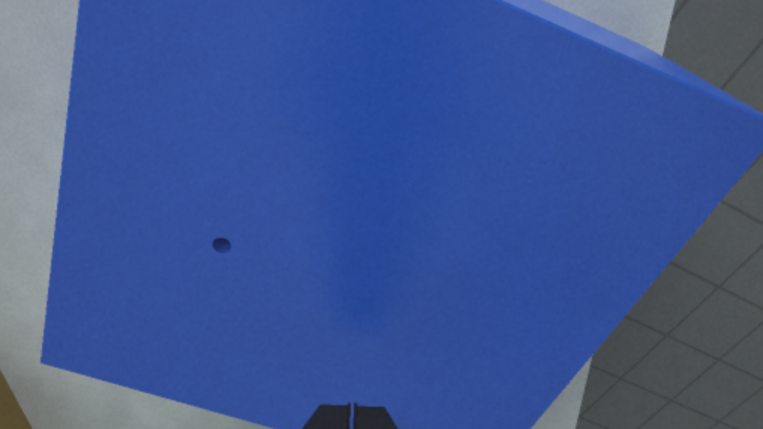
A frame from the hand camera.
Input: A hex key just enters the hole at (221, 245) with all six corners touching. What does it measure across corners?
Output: 4 millimeters.
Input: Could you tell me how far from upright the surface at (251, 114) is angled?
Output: 90 deg.
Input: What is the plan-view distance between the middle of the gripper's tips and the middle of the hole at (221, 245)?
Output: 46 millimeters.
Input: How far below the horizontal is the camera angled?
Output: 60 deg.
